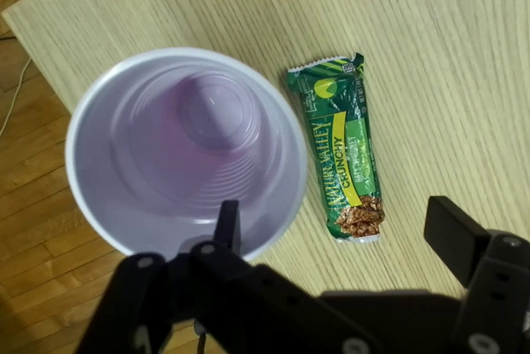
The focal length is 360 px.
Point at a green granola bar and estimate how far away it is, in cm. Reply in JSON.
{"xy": [327, 81], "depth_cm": 22.7}
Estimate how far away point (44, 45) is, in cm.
23.3
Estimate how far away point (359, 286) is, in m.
0.301
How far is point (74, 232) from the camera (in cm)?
107.3
